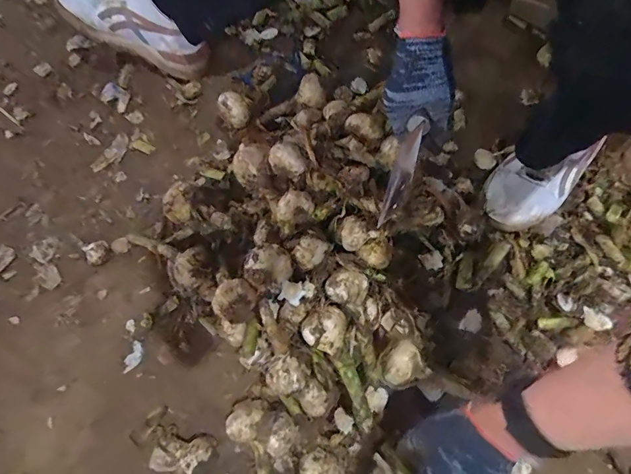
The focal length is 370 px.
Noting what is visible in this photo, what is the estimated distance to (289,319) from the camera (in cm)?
48.8

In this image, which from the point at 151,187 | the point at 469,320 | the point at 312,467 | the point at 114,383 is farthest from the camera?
the point at 151,187

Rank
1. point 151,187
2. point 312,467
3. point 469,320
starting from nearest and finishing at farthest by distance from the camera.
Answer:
point 312,467
point 469,320
point 151,187

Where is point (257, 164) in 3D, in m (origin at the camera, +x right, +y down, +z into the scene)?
(-0.081, -0.102, 0.517)

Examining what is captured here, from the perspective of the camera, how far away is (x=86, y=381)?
0.553 meters

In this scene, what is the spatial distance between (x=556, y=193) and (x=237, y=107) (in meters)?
0.489

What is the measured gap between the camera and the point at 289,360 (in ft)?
1.528

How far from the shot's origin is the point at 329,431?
507mm

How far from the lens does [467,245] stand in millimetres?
530

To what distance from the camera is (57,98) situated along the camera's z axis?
706 millimetres

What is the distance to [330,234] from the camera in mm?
529

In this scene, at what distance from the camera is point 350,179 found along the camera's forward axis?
481 mm

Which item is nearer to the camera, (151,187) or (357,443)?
(357,443)

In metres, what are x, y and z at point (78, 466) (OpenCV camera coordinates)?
(-0.331, 0.321, 0.518)

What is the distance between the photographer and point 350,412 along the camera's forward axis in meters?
0.508

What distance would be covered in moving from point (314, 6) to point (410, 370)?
2.053 ft

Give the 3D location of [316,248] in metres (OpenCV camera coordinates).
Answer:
(0.001, 0.015, 0.488)

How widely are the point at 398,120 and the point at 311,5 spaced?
1.304ft

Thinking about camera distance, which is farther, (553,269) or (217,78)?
(217,78)

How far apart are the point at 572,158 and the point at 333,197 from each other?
0.322 meters

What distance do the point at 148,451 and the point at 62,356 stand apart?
7.72 inches

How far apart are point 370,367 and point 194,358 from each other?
0.878ft
